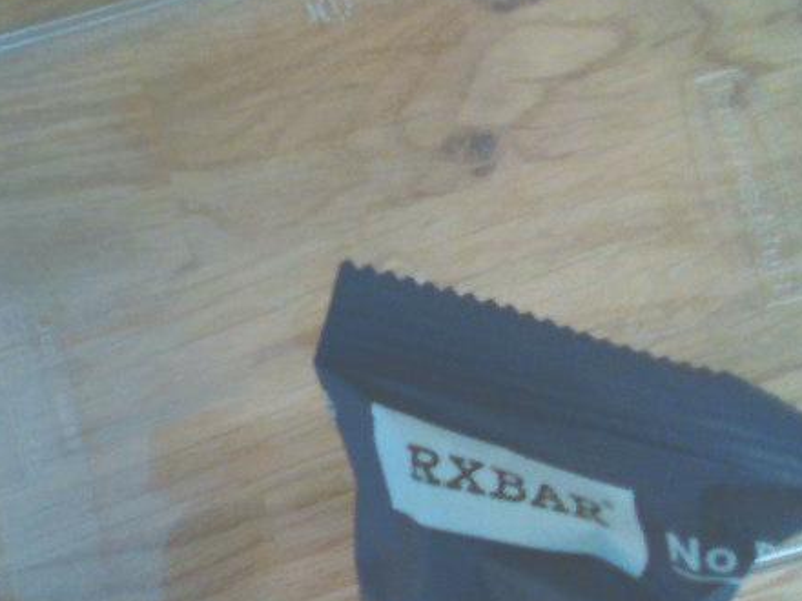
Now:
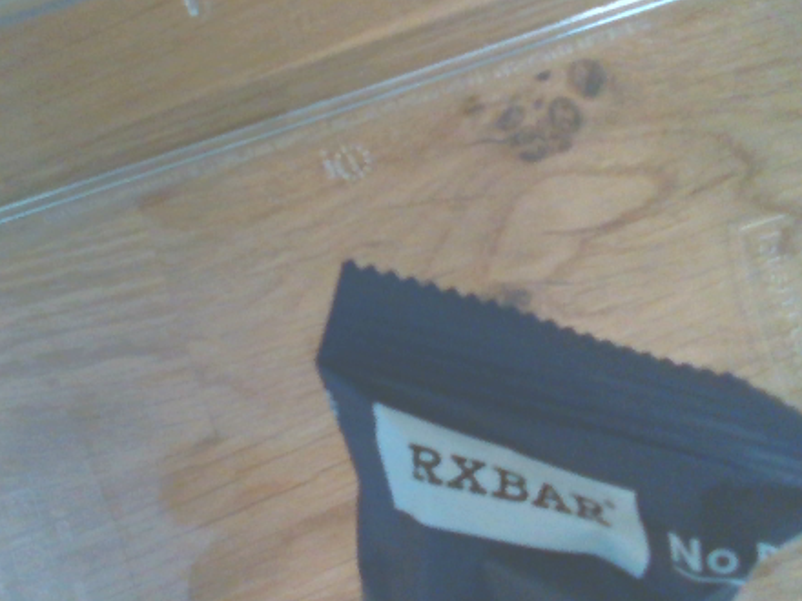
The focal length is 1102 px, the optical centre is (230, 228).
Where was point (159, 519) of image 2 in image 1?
[138, 337]
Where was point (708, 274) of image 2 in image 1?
[663, 122]
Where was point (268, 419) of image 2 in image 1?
[245, 247]
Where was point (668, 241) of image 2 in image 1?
[627, 90]
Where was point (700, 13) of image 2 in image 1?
out of view
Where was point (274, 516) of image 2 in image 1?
[247, 336]
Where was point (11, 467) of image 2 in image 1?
out of view
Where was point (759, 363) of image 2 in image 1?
[706, 206]
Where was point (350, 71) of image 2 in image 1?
out of view
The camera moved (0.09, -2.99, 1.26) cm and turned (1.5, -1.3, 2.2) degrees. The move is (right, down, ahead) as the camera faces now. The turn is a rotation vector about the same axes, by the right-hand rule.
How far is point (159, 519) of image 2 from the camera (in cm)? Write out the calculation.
Same point in image 1: (138, 337)
Lens distortion: small
Without the rotation = (138, 337) rotated by (-1.5, 1.3, -2.2) degrees = (168, 369)
Shift in y = 369 − 519 = -150 px
Pixels from centre = 369 − 228 = 141 px
Depth = (focal length × move down − pixels from centre × move ahead) ÷ shift = (1102 × (-2.99) − 141 × 1.26) ÷ (-150) = (-3294.98 − 177.66) ÷ (-150) = -3472.64 ÷ (-150) = 23.2 cm
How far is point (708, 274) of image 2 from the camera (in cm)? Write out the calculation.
Same point in image 1: (663, 122)
Lens distortion: small
Without the rotation = (663, 122) rotated by (-1.5, 1.3, -2.2) degrees = (687, 133)
Shift in y = 133 − 274 = -141 px
Pixels from centre = 133 − 228 = -95 px
Depth = (focal length × move down − pixels from centre × move ahead) ÷ shift = (1102 × (-2.99) − (-95) × 1.26) ÷ (-141) = (-3294.98 − (-119.7)) ÷ (-141) = -3175.28 ÷ (-141) = 22.5 cm
